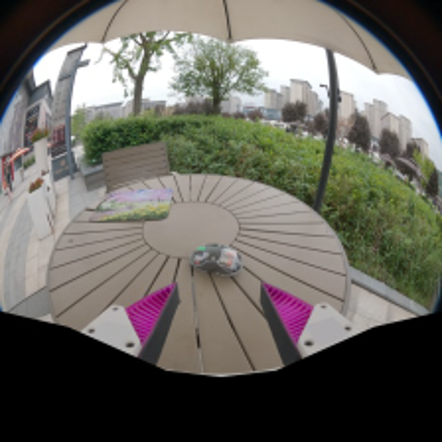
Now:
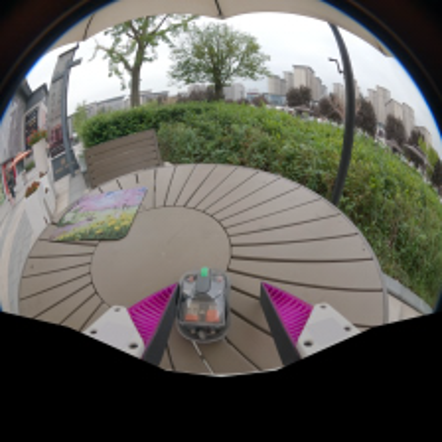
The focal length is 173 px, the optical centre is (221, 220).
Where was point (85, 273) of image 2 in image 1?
[138, 239]
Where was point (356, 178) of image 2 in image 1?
[340, 191]
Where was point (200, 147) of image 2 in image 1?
[198, 159]
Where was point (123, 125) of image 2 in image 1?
[126, 133]
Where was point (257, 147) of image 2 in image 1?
[251, 162]
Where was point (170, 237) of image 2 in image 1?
[200, 218]
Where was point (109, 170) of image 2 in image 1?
[124, 174]
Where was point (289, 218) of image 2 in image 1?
[275, 211]
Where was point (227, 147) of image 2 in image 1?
[224, 161]
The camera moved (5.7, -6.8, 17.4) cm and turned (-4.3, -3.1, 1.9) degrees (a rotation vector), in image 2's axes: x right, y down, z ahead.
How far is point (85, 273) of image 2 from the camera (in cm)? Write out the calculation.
In image 1: (138, 239)
Lens distortion: too large to triangulate
Depth ~ 21.4 cm
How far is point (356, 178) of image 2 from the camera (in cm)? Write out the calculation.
In image 1: (340, 191)
Lens distortion: too large to triangulate
Depth ~ 115.7 cm
